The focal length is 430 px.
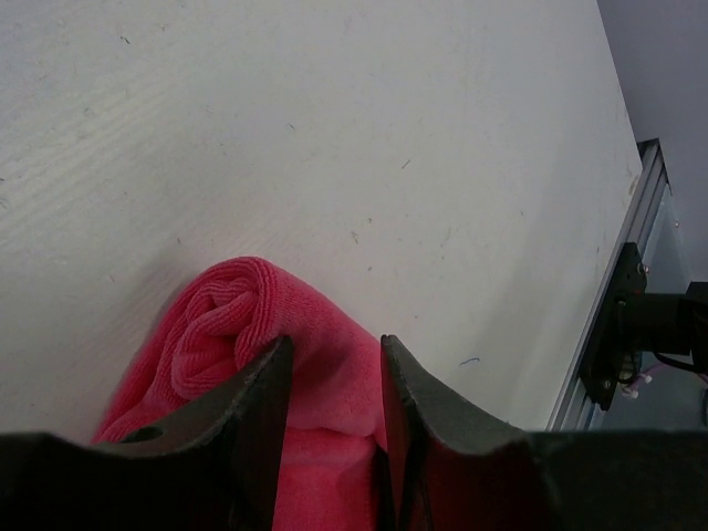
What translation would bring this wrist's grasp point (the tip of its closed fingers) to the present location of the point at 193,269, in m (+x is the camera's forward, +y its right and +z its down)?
(0.029, -0.061, -0.024)

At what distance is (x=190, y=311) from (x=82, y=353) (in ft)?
0.13

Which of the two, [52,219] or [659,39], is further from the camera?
[659,39]

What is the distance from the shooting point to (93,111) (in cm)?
15.4

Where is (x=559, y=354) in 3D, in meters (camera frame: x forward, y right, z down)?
(0.402, 0.186, 0.080)

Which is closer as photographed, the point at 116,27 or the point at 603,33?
the point at 116,27

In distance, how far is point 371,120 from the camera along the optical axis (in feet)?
0.81

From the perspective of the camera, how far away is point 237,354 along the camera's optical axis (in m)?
0.14

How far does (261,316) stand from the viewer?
0.14 metres

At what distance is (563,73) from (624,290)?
0.24m

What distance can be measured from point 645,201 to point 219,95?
23.17 inches

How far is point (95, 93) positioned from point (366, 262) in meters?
0.14

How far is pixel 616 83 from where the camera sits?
1.721 ft

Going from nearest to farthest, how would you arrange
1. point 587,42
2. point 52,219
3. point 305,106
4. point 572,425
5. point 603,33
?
point 52,219
point 305,106
point 572,425
point 587,42
point 603,33

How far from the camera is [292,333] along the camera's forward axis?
0.14m

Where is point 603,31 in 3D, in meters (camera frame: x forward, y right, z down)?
(0.500, 0.284, -0.279)

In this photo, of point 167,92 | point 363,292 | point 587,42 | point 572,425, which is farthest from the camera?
point 587,42

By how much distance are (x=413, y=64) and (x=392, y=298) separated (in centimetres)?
14.8

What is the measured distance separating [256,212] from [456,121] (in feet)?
0.57

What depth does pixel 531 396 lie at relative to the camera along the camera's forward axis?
0.37 m

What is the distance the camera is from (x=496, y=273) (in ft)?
1.08

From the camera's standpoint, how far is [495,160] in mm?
332

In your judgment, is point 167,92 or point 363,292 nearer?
point 167,92

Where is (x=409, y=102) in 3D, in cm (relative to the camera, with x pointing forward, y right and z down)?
(26.8, 3.0, -10.4)

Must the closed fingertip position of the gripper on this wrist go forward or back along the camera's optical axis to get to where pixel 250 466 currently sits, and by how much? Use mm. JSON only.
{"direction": "back", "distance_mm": 66}

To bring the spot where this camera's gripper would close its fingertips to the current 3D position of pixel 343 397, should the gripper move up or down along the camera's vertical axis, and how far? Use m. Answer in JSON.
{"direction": "down", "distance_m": 0.025}

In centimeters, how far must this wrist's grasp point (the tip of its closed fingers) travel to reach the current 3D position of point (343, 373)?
2.1
